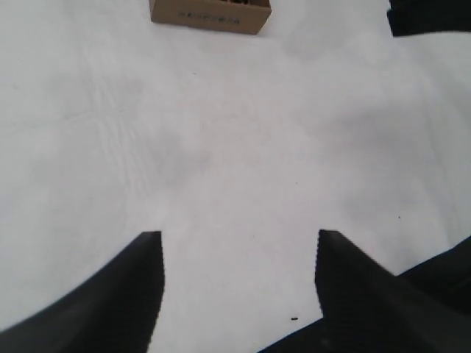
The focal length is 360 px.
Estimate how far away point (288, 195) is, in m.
0.456
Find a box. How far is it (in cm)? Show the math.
Location: (211, 13)
Edges: (151, 17), (268, 17)
Size in the image = 268 − 151 = 117 px
True size ≈ 14.7 cm
Distance from the camera = focal length × true size ÷ size in the image = 360 × 14.7 ÷ 117 = 45.2 cm
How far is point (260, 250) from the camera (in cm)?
42.4
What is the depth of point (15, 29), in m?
0.396
